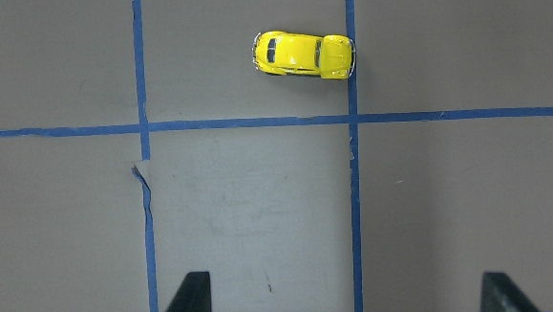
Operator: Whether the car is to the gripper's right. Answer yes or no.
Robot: No
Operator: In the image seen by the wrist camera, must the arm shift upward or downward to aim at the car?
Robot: up
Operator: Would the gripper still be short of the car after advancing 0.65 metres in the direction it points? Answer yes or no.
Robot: No
